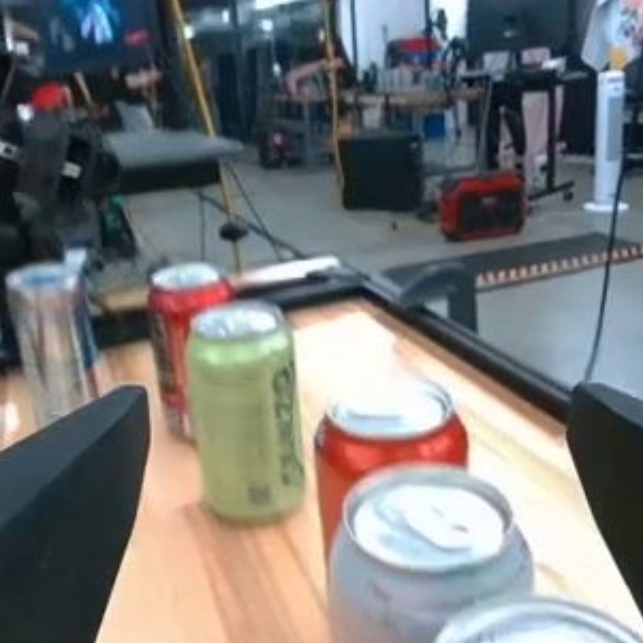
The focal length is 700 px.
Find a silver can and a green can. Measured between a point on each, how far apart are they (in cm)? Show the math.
Silver can: pixel (428, 545), depth ≈ 20.5 cm
Green can: pixel (238, 351), depth ≈ 38.6 cm
Gap across the image ≈ 8.4 cm
Depth gap = 38.6 - 20.5 = 18.1 cm
Distance = √(gap across the image² + depth gap²) = √(8.4² + 18.1²) = 20.0 cm
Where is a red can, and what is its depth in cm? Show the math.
Position in the image: (191, 287)
Edge pixels: (160, 396), (199, 262)
Size in pixels = √((199 - 160)² + (396 - 262)²) = 140 px
Physical size ≈ 10.3 cm
Distance = focal length · physical size / size in pixels = 700 · 10.3 / 140 = 51.5 cm
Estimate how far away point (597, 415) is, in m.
0.098
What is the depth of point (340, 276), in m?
0.825
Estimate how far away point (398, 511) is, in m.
0.223
